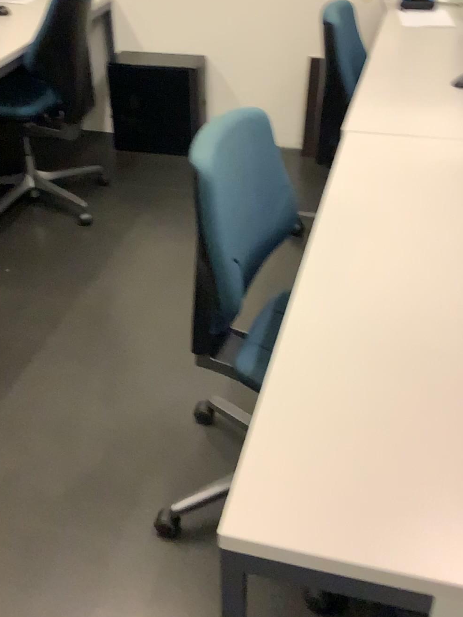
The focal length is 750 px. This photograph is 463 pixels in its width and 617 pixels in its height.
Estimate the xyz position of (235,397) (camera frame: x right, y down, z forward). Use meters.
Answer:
(0.01, 0.26, 2.21)

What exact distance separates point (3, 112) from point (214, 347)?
5.54ft

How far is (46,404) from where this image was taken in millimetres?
2242

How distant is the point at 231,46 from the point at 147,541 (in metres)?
2.58

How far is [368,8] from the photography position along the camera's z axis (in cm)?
333

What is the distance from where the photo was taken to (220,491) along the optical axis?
1929 mm

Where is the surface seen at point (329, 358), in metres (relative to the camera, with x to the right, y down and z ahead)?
(0.16, 0.08, 1.25)

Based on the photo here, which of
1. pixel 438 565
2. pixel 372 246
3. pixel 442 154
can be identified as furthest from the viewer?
pixel 442 154

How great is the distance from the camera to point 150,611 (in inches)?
66.7

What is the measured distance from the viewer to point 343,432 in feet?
3.59

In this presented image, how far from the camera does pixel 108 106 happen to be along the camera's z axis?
12.5 ft

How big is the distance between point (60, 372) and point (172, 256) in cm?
79

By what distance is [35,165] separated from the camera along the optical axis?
12.3ft

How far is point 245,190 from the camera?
5.21 ft

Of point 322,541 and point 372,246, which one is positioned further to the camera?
point 372,246

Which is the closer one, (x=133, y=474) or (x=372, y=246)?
(x=372, y=246)

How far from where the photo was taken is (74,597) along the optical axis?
1715mm

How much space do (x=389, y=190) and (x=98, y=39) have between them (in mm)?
2272

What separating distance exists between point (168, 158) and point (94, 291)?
1.36 meters

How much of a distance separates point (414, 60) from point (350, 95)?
433 millimetres

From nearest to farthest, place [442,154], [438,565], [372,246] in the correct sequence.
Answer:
[438,565] < [372,246] < [442,154]

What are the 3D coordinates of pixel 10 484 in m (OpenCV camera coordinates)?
(-0.58, 0.46, 1.98)
